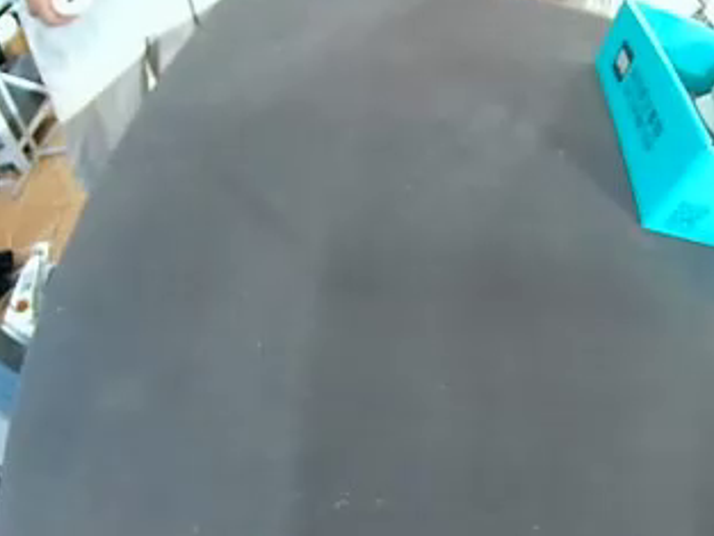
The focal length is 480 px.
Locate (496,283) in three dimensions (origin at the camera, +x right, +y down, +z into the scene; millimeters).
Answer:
(127, 13, 431)

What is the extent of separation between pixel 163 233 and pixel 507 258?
1.148ft

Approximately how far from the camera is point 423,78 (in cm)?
61.2

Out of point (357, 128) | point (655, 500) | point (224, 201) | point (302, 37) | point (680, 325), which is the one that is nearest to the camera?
point (655, 500)

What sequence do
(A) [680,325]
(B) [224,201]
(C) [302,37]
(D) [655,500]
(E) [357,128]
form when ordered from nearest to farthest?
(D) [655,500] → (A) [680,325] → (B) [224,201] → (E) [357,128] → (C) [302,37]

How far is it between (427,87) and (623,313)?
0.38 metres

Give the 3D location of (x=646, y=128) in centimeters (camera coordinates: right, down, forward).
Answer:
(32.2, -18.5, 47.9)

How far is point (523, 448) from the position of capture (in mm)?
346

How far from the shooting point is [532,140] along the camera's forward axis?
0.55m

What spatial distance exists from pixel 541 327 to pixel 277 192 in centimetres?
29.7

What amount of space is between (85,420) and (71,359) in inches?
2.63

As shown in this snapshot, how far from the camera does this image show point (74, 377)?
397 millimetres

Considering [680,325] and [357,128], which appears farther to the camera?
[357,128]

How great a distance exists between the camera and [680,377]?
0.37 m

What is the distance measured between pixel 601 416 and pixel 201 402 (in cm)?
34.1

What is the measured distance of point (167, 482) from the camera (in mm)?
342

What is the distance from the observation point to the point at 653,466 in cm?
32.8

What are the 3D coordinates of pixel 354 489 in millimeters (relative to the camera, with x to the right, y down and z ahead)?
(-6, 164, 335)

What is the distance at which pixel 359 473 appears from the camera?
0.34 metres

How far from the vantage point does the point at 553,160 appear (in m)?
0.53

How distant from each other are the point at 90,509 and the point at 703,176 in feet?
2.11

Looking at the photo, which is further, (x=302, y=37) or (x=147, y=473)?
(x=302, y=37)
